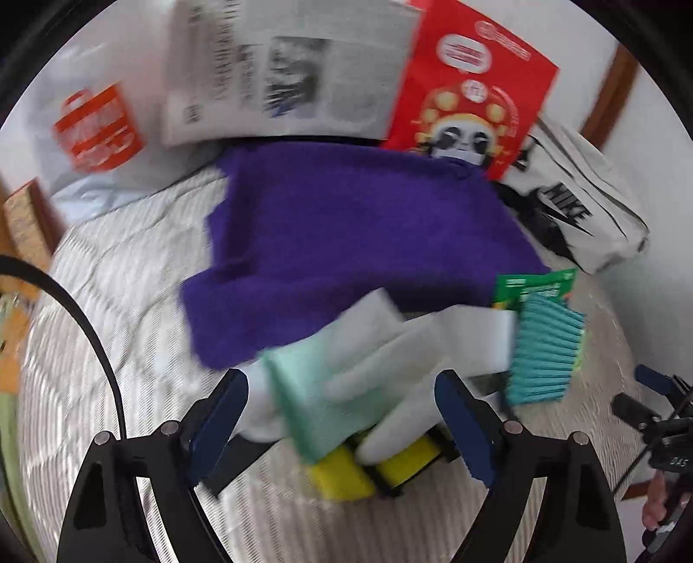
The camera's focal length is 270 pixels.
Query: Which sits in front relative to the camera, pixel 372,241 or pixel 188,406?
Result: Pixel 188,406
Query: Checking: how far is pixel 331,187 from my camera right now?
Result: 28.1 cm
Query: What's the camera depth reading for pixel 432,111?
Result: 26.8 cm
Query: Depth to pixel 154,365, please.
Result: 15.6 cm
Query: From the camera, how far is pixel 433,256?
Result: 25.4 cm
